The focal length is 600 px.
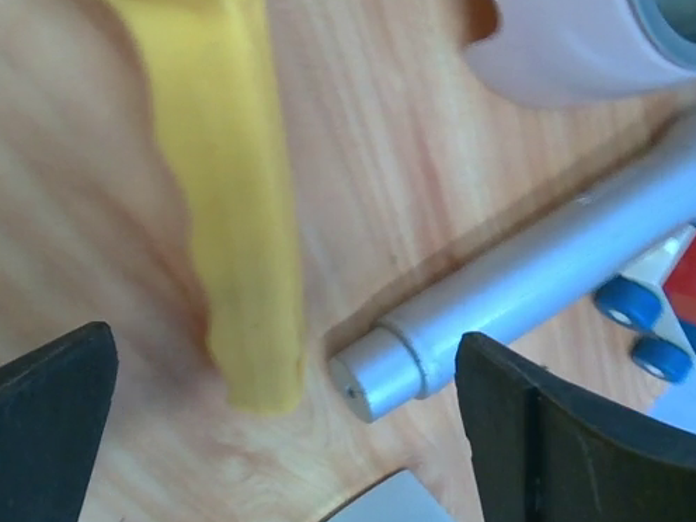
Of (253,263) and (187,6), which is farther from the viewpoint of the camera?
(253,263)

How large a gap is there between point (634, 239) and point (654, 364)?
0.407 feet

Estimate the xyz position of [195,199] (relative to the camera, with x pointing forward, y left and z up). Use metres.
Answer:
(0.143, 0.037, 0.015)

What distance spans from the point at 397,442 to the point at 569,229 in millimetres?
106

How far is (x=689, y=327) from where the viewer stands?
0.958 feet

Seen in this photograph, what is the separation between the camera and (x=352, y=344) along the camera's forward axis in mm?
202

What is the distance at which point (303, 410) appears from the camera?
0.679 feet

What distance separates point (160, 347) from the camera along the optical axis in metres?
0.166

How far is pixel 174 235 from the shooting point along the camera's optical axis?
0.520ft

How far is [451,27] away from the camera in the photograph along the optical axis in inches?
7.59

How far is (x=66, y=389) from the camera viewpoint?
0.379ft

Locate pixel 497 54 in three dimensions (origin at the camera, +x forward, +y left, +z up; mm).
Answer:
(192, -46, 65)

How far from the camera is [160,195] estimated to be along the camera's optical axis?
0.500 ft

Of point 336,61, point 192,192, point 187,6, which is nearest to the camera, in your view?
point 187,6

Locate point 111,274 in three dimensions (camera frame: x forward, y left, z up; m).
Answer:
(0.151, 0.061, -0.003)

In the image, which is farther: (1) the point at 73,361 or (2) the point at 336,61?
(2) the point at 336,61

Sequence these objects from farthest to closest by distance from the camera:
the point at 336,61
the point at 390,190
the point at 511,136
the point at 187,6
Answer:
the point at 511,136
the point at 390,190
the point at 336,61
the point at 187,6

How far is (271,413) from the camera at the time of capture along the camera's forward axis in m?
0.181

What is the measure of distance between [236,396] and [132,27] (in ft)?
0.349

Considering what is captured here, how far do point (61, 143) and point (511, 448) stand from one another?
0.379 feet

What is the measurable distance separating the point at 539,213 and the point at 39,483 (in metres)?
0.207

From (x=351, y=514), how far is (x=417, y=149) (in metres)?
0.140

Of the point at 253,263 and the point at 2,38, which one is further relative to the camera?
the point at 253,263
